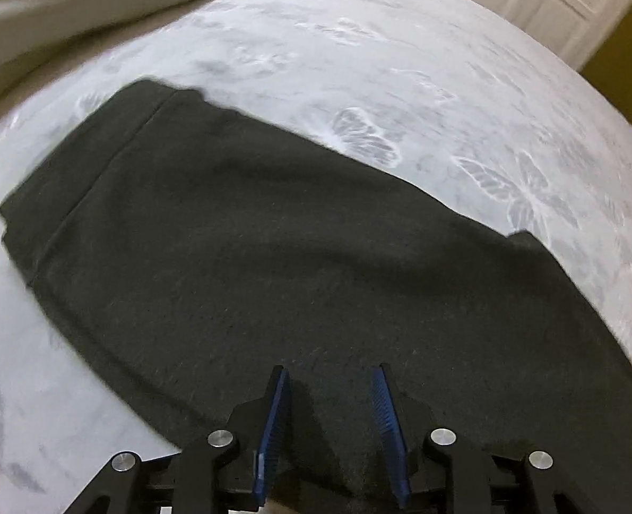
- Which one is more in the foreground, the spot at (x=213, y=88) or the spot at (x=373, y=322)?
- The spot at (x=373, y=322).
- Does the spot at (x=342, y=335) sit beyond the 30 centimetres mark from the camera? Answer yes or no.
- No.
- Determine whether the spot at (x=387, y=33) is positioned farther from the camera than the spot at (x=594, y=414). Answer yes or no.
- Yes.
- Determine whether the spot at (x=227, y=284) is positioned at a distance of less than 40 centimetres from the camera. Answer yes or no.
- Yes.
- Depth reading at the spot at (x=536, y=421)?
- 14.6 centimetres.
